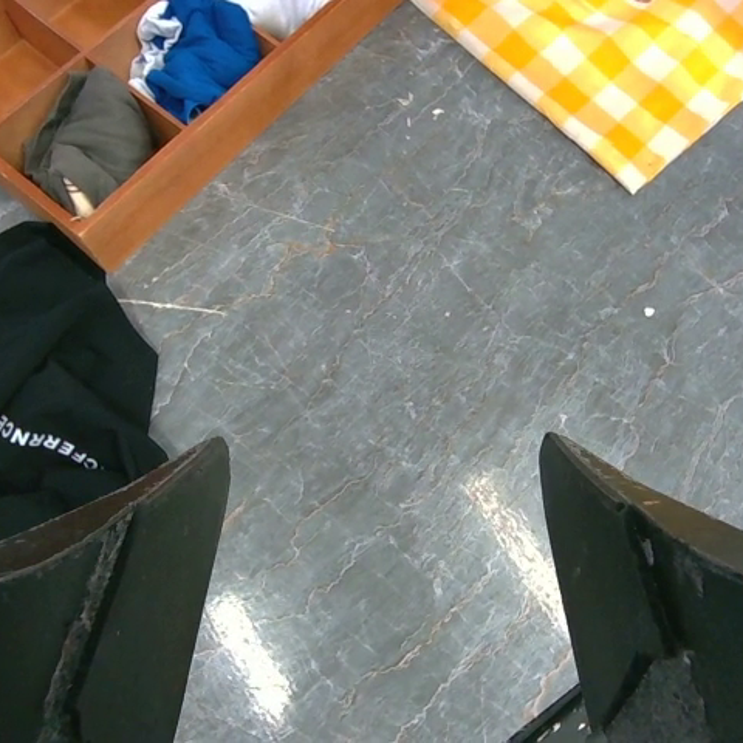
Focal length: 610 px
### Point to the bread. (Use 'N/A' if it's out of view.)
N/A

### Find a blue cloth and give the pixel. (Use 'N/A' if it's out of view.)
<205, 47>

